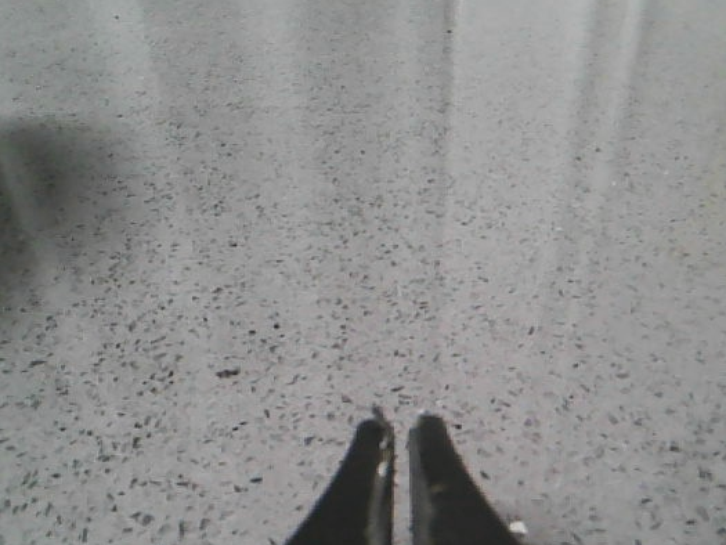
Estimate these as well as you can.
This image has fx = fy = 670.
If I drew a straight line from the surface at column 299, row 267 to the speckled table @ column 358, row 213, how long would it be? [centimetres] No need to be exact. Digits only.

4

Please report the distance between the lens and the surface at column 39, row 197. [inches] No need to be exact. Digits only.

11

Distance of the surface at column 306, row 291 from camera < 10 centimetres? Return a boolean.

false

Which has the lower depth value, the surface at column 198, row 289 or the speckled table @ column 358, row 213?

surface at column 198, row 289

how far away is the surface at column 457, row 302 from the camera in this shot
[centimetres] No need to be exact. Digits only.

21

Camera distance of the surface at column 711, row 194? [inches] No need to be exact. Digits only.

10

